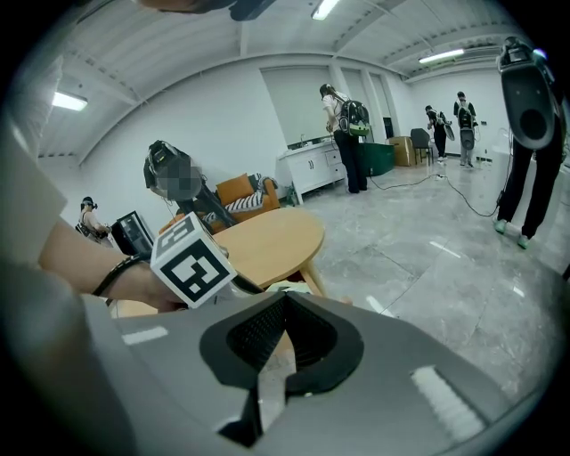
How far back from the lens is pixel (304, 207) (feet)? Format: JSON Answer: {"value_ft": 6.2}
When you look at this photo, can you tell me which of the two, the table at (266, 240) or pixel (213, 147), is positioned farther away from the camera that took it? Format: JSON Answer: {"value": "pixel (213, 147)"}
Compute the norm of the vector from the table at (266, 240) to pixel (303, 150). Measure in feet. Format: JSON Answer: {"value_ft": 5.7}
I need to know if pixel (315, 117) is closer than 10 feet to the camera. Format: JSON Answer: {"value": true}
